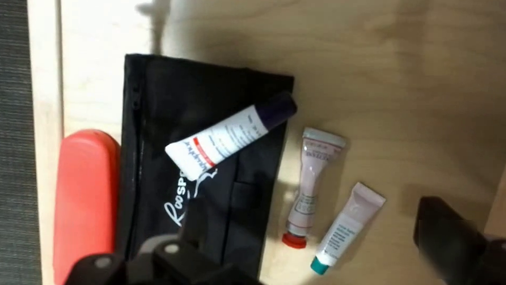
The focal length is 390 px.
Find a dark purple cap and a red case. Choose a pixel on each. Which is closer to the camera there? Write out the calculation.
Dark purple cap: at (276, 110), depth ~ 22.4 cm
Red case: at (85, 204), depth ~ 25.6 cm
Compare the depths: 22.4 < 25.6
Answer: dark purple cap
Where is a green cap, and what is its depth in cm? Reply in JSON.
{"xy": [319, 266], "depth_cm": 26.8}
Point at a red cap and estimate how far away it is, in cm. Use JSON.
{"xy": [295, 241], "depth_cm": 26.0}
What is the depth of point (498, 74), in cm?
23.4
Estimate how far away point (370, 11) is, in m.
0.227
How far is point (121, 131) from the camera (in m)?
0.258
